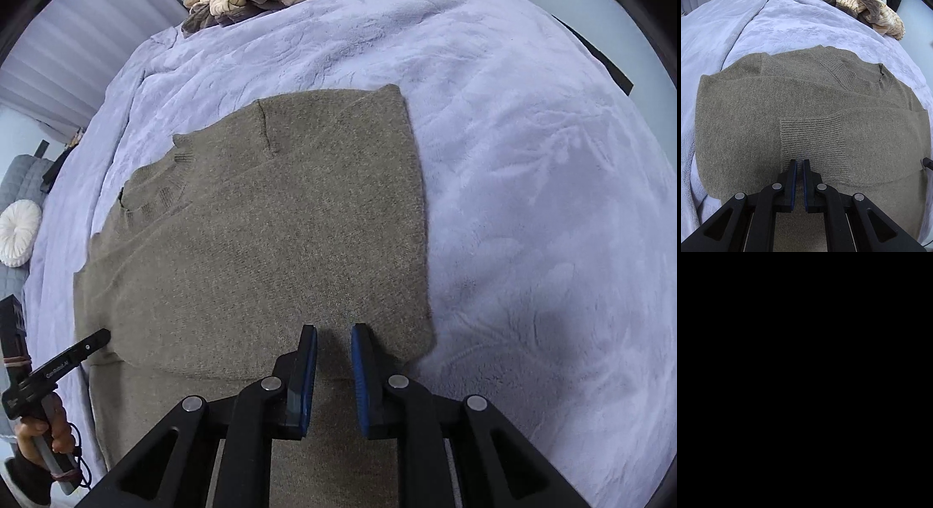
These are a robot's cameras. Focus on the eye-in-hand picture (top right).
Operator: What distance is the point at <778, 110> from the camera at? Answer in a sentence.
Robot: The camera is 12.5 cm from the point at <778, 110>.
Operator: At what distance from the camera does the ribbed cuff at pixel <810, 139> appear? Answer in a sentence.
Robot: It's roughly 12.7 cm from the lens.
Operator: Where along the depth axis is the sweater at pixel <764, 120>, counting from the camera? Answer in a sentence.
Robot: Its depth is about 11.8 cm.
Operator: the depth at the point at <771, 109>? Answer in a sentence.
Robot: The point at <771, 109> sits about 12.2 cm away.
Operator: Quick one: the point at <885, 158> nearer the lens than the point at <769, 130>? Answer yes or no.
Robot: no
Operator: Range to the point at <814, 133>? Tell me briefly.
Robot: 12.9 cm from the camera.
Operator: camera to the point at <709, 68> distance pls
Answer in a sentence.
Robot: The camera is 12.6 cm from the point at <709, 68>.
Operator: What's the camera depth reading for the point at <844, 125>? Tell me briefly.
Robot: Looks like 14.0 cm.
